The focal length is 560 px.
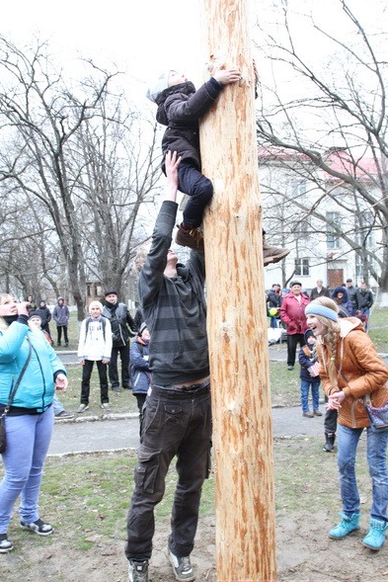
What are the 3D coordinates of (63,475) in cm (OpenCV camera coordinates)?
(-147, 209, 632)

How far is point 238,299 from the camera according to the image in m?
2.73

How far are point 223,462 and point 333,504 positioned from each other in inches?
117

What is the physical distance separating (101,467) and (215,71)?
5.09 metres

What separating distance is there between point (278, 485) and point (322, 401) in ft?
15.5

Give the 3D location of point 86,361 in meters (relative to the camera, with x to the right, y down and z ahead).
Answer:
(-2.00, 1.30, 10.40)

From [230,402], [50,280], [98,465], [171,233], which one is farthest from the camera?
[50,280]

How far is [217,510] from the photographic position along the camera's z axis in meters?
2.81

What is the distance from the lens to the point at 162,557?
13.9 ft

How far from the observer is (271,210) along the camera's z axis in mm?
19664

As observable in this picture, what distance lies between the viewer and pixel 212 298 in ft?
9.29

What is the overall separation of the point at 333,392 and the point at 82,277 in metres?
24.3

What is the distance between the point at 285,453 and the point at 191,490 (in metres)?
3.49

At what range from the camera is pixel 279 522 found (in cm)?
486

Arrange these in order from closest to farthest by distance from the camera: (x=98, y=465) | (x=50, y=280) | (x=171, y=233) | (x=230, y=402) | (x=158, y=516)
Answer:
(x=230, y=402), (x=171, y=233), (x=158, y=516), (x=98, y=465), (x=50, y=280)

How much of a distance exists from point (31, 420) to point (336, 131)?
1371cm

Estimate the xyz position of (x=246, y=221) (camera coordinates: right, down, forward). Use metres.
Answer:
(0.26, -0.34, 2.75)

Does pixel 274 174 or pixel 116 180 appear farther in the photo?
pixel 116 180

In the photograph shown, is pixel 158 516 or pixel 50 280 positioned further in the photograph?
pixel 50 280

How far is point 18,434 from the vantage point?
4.45m

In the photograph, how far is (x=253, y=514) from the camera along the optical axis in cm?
269

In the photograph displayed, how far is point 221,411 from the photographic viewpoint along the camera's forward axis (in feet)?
9.07

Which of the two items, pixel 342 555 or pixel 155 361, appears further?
pixel 342 555
